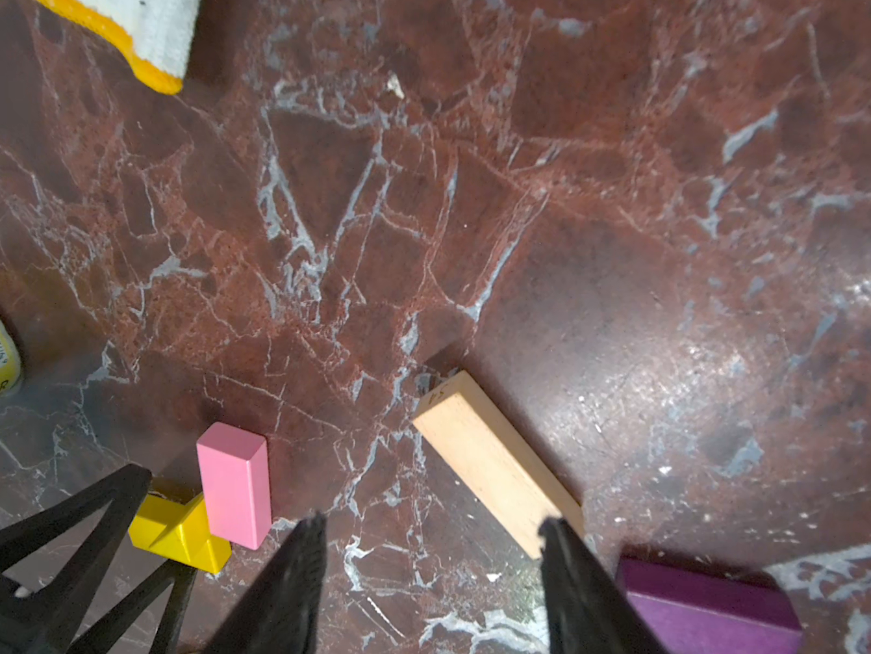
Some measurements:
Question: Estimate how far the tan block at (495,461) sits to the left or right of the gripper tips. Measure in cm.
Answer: Estimate: 2.3 cm to the right.

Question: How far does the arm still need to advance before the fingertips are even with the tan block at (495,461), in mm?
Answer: Looks like 57 mm.

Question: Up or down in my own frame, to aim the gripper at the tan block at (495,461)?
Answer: The gripper should go down.

